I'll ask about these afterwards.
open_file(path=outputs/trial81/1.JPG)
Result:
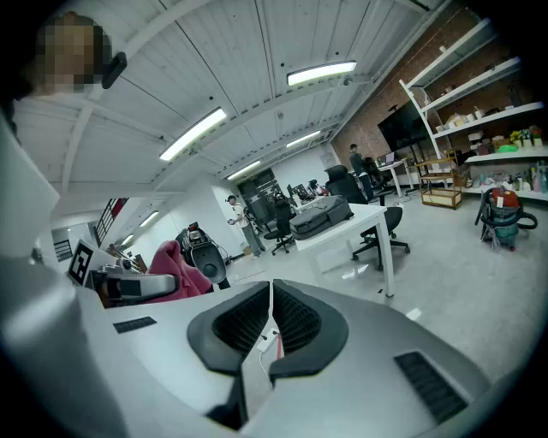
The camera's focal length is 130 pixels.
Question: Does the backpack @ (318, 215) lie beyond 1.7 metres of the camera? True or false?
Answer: False

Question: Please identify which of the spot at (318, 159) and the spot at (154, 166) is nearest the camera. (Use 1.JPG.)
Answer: spot at (154, 166)

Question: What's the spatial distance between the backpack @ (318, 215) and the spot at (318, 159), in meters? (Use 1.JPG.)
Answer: 4.71

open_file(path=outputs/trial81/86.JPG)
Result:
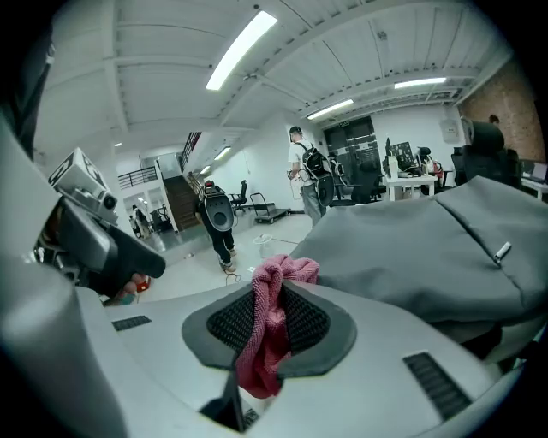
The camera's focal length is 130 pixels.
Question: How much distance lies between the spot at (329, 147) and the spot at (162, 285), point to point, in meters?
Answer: 6.40

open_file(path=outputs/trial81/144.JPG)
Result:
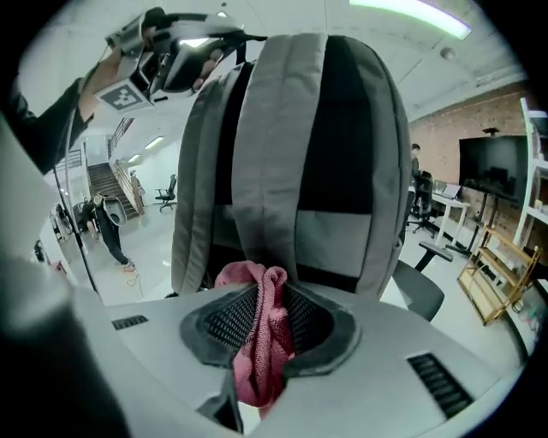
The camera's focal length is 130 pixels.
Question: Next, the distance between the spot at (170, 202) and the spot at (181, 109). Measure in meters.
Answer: 3.02

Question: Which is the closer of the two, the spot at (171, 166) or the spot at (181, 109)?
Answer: spot at (181, 109)

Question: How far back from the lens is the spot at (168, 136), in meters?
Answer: 3.33

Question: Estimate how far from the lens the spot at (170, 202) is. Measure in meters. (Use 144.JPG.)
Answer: 3.90

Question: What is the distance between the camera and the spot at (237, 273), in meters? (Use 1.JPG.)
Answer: 2.82

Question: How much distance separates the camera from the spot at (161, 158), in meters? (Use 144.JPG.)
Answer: 3.74

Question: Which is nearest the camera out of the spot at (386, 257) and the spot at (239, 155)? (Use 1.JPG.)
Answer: spot at (386, 257)

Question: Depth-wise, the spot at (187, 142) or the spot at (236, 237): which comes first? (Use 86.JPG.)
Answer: spot at (236, 237)

